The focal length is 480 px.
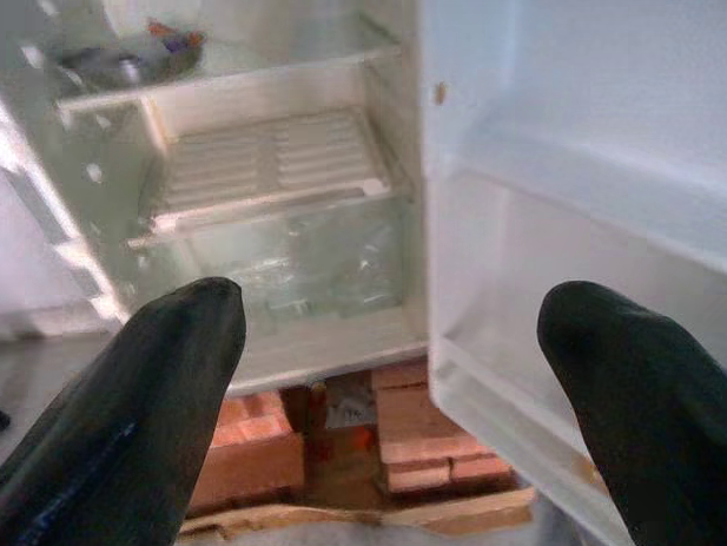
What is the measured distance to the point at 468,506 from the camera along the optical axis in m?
0.718

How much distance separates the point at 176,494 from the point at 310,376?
0.662m

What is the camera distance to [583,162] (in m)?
0.366

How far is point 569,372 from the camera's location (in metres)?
0.092

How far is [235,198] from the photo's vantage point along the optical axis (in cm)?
61.4

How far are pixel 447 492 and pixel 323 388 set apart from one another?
1.032ft

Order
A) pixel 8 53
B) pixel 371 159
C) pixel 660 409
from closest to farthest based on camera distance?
pixel 660 409 → pixel 8 53 → pixel 371 159

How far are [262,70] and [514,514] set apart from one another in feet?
2.351

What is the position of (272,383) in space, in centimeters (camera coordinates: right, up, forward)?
(-13.5, -16.4, 71.7)

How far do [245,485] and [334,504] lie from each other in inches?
5.72

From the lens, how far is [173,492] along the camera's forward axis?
70 millimetres

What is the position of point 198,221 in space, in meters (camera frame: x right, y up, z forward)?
(-0.209, 0.066, 0.612)

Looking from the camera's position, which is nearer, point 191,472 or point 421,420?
point 191,472

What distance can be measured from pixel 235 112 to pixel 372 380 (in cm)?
47.6

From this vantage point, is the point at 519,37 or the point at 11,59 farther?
the point at 11,59

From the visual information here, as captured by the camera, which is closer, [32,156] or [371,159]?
[32,156]

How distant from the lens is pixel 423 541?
29.08 inches

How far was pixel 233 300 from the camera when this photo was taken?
98mm

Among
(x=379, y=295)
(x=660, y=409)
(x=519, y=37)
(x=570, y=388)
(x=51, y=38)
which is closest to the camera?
(x=660, y=409)

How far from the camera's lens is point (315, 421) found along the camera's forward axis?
0.900 m

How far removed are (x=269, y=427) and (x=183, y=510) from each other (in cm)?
76.8

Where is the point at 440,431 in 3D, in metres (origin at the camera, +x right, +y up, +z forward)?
(0.107, -0.221, 0.673)

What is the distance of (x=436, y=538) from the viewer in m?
0.741
